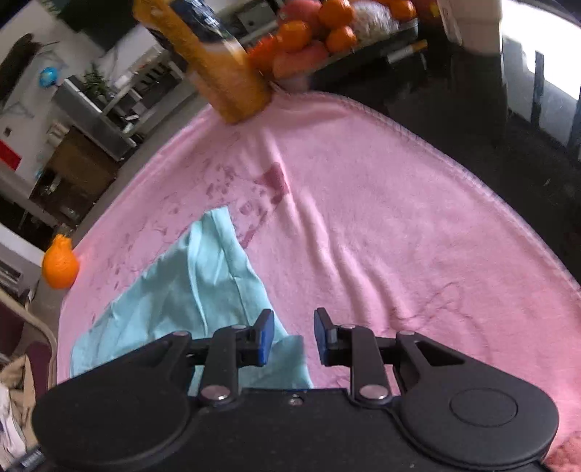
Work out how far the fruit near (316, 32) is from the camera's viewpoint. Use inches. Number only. 9.9
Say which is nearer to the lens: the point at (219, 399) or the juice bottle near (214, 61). point at (219, 399)
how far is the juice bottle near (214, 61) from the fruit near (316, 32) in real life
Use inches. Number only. 5.2
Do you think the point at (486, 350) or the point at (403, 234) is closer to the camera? point at (486, 350)
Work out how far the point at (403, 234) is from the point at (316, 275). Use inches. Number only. 2.6
